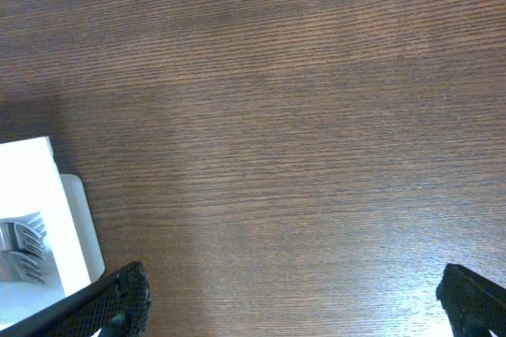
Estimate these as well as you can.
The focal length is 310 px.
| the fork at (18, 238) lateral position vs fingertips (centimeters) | 21 to the left |
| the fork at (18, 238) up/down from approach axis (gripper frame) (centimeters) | 7 down |
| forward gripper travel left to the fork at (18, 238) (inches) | 4 |
